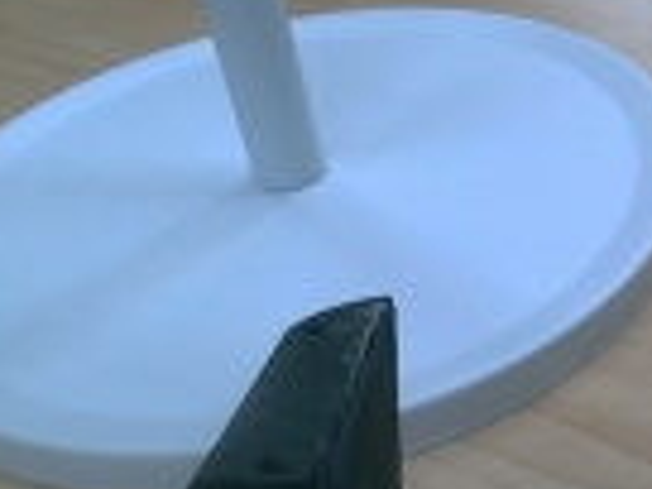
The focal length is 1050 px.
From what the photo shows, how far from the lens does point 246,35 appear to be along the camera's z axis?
0.258 m

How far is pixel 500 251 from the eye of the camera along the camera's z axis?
238 mm

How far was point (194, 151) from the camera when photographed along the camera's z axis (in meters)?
0.310

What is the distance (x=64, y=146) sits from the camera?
0.327 metres

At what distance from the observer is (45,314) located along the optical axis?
25.6cm

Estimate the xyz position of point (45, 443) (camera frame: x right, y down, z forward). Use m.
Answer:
(-0.054, 0.039, 0.217)

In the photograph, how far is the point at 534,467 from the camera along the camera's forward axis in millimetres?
195

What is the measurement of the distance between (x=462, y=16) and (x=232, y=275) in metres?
0.143

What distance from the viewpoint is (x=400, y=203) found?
0.264 meters

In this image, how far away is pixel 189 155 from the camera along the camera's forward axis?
30.9 cm

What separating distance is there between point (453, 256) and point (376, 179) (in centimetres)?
4.3

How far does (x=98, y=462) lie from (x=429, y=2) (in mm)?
243

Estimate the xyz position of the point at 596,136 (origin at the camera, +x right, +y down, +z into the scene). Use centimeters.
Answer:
(7.1, -2.9, 27.1)

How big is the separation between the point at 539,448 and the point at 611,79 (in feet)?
0.446

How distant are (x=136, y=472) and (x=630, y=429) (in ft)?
0.317

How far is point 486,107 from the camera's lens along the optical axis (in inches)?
11.68

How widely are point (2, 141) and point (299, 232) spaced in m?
0.116

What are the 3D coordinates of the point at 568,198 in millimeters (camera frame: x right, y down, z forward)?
(59, -11, 250)

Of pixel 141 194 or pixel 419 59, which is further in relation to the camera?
pixel 419 59
